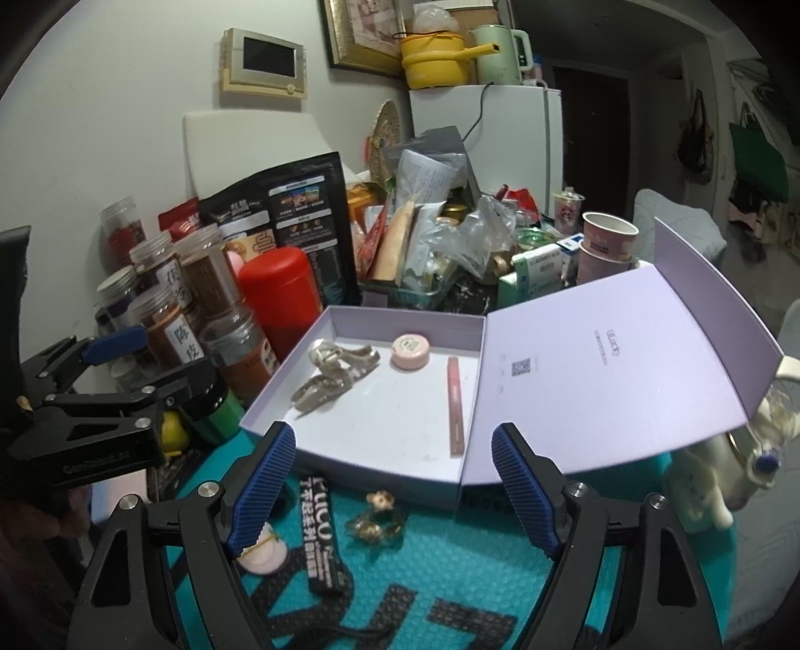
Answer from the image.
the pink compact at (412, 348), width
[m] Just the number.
0.048

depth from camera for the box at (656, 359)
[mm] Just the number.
177

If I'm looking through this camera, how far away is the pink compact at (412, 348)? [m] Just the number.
0.392

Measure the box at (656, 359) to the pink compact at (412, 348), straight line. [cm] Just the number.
28.2

